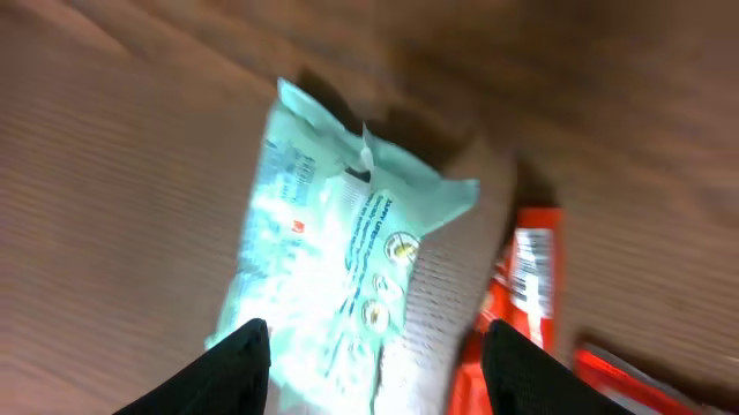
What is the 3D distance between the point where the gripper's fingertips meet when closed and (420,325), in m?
0.08

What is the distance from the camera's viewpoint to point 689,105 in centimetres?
13.9

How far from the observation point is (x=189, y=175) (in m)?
0.17

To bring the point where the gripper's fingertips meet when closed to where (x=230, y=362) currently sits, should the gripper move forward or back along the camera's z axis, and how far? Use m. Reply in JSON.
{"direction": "back", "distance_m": 0.018}

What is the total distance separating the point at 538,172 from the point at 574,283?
50 millimetres

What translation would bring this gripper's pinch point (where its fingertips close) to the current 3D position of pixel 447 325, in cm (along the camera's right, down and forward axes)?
(3.5, 1.9, 7.3)

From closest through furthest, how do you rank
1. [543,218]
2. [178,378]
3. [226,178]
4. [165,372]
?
[178,378] < [543,218] < [226,178] < [165,372]

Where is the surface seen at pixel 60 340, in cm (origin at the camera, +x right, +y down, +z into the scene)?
(-16.4, 7.0, 19.5)

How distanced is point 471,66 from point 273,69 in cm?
8.0

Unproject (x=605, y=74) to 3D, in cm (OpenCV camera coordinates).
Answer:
(8.8, -5.0, 14.0)

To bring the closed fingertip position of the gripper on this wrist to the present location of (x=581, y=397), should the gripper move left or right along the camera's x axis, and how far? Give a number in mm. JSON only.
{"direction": "right", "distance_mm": 34}

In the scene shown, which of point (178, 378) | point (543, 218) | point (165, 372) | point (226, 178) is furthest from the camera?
point (165, 372)

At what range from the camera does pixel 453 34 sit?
14.3cm

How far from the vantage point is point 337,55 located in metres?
0.15

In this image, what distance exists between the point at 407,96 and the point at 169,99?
102mm

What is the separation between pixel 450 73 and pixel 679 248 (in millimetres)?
116

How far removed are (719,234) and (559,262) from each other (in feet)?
0.20

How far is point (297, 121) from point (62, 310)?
0.17m

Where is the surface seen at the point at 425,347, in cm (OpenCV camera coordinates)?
(2.4, 6.4, 17.2)

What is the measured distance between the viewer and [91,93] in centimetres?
16.4

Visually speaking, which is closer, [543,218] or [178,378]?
[178,378]

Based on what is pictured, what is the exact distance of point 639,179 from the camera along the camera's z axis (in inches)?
5.76

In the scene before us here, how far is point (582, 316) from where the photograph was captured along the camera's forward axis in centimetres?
16.0

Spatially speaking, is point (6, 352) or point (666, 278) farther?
point (6, 352)

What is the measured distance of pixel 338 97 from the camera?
15.3 centimetres

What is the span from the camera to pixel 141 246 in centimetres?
17.7

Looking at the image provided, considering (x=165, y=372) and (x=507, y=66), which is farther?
(x=165, y=372)
